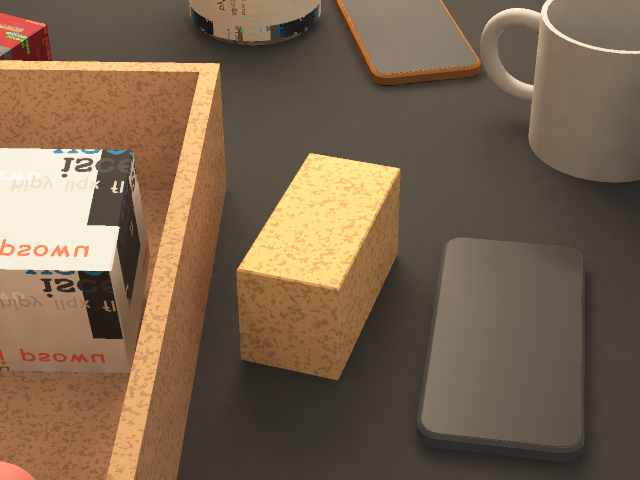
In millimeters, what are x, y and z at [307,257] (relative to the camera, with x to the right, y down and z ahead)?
(-5, 8, 576)

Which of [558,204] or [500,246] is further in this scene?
[558,204]

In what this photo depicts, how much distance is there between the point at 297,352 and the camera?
0.586 m

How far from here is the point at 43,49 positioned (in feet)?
2.605

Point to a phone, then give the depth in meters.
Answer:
[506,351], 0.592 meters

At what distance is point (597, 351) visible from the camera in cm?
60.4

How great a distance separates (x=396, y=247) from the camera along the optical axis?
2.161 ft

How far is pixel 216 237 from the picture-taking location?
0.672 meters

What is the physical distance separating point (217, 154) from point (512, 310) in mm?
170

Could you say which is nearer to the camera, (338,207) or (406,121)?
(338,207)

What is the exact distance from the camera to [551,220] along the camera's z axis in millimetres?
689

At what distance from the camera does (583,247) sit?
0.669 metres

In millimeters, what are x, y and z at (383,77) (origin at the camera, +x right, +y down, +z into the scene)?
(38, -98, 800)

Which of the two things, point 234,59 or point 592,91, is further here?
point 234,59

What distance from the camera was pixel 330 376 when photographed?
588 mm

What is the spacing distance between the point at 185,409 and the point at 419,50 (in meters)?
0.344

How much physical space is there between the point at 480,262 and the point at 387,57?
0.705 feet
